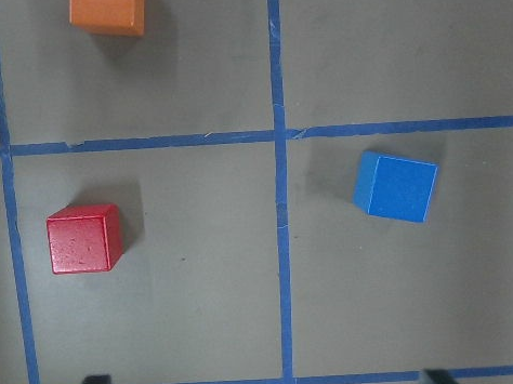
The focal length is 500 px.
* **measured distance the red block near (84,237) to the blue block near (394,186):** 10 inches
